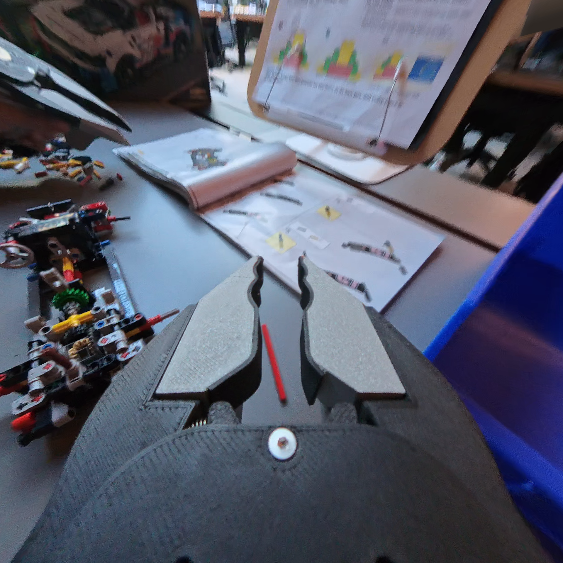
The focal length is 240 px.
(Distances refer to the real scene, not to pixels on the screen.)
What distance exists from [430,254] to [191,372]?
0.300 metres

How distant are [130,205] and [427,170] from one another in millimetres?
499

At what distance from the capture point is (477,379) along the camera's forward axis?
18.6 centimetres

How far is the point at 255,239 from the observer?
0.279m

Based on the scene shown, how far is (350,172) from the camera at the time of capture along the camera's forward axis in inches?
16.16

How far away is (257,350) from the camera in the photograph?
7.5 cm

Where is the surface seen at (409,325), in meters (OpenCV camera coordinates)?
(0.117, 0.040, 0.216)

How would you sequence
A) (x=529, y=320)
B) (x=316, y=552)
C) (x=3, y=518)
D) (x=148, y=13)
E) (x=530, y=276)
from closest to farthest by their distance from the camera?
1. (x=316, y=552)
2. (x=3, y=518)
3. (x=529, y=320)
4. (x=530, y=276)
5. (x=148, y=13)

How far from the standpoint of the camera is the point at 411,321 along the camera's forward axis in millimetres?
219

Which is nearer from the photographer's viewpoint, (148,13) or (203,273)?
(203,273)

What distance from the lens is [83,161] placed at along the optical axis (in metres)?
0.391

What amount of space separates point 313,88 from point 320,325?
40.5 cm

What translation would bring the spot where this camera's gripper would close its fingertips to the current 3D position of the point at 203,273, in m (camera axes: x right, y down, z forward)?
(-0.081, 0.006, 0.095)

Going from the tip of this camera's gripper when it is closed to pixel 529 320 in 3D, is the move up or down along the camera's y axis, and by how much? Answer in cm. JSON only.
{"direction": "down", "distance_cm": 5.1}

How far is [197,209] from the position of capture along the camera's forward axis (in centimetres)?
31.9

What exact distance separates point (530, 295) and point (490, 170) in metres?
1.978

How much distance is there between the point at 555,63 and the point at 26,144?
1.961m

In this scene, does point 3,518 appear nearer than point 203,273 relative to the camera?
Yes

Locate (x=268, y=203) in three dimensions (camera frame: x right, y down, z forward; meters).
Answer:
(-0.018, -0.108, 0.330)

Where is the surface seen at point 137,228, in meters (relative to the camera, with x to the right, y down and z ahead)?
(-0.178, -0.066, 0.291)

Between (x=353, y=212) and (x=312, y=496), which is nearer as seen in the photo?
(x=312, y=496)

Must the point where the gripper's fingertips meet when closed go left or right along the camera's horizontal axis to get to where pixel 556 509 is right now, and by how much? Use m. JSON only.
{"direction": "right", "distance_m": 0.121}

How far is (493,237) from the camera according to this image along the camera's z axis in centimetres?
31.1

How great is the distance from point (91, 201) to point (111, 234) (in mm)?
92

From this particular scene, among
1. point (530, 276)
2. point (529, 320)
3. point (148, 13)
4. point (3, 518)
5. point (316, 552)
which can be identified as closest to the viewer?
point (316, 552)

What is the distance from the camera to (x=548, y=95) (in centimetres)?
100.6

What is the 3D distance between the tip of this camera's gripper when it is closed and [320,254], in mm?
126
